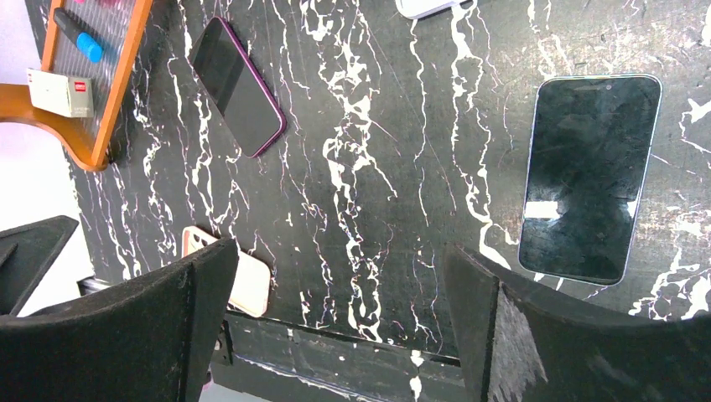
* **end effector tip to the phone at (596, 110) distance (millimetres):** 208
